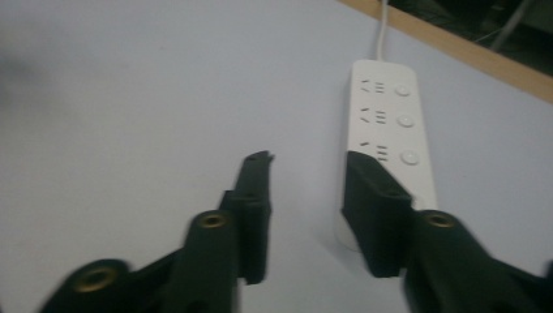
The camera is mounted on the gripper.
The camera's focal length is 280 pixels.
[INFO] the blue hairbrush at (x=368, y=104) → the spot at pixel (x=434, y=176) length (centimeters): Can't see any blue hairbrush.
[INFO] est. distance the spot at pixel (x=224, y=127) to the spot at pixel (x=171, y=86) (centimeters): 8.9
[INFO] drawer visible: 0.
[INFO] which nearer the power strip or the spot at pixel (x=205, y=52): power strip
